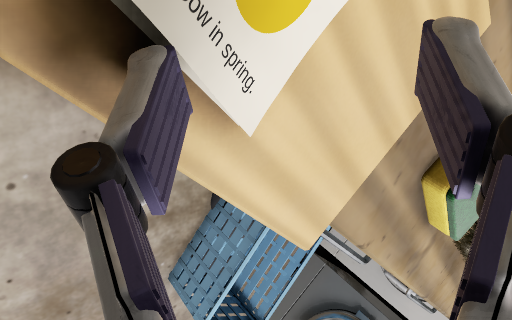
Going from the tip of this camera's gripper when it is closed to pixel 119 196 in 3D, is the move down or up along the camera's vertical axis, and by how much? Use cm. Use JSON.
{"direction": "down", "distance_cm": 2.8}

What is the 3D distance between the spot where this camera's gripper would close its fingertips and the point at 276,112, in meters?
0.067

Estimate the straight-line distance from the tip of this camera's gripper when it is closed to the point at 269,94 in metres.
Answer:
0.050

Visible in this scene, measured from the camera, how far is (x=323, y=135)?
9.18 inches

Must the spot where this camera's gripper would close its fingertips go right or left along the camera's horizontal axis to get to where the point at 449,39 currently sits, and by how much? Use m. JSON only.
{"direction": "right", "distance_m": 0.036}

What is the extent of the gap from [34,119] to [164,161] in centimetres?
111.0

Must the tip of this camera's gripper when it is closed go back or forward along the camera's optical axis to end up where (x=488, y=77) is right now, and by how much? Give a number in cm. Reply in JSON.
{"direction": "back", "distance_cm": 2.7}

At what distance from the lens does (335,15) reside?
0.195 meters

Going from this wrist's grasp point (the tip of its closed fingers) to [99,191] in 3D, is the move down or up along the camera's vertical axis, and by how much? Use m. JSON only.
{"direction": "down", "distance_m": 0.027}

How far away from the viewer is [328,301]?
2185 millimetres

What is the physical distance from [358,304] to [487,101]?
2.156 meters

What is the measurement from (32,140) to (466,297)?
3.942 feet

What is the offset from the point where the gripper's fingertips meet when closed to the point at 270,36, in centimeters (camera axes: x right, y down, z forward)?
(-0.7, -2.4, 3.7)

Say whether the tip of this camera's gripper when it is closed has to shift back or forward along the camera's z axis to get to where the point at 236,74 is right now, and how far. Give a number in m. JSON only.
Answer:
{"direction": "forward", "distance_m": 0.030}

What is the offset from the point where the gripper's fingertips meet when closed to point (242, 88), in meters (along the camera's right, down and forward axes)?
(-0.017, -0.005, 0.036)

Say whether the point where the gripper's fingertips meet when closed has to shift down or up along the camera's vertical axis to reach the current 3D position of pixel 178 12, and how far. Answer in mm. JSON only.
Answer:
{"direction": "up", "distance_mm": 21}

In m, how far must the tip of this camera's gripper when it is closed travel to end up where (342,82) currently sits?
0.093

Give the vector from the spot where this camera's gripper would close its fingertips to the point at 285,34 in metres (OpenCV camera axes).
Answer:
(-0.001, -0.026, 0.043)

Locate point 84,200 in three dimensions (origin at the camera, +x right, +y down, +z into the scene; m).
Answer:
(-0.037, 0.009, 0.102)

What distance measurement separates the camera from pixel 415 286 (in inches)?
21.46
